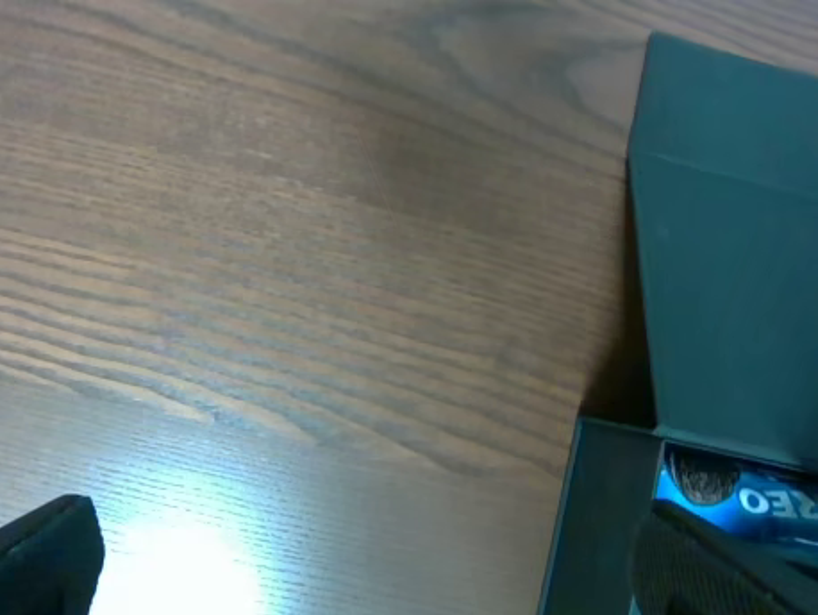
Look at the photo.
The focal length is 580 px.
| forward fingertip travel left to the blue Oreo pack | 160mm. |
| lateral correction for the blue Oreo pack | Right. |
